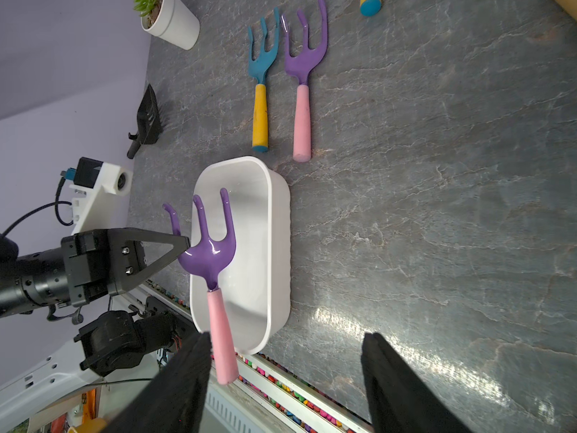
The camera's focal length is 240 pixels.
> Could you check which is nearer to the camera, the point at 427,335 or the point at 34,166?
The point at 427,335
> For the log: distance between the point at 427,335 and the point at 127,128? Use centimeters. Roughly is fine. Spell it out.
Seventy-nine centimetres
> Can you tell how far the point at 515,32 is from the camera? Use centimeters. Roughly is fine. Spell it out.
Twenty-four centimetres
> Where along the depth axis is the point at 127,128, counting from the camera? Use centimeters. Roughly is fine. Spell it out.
Sixty-five centimetres
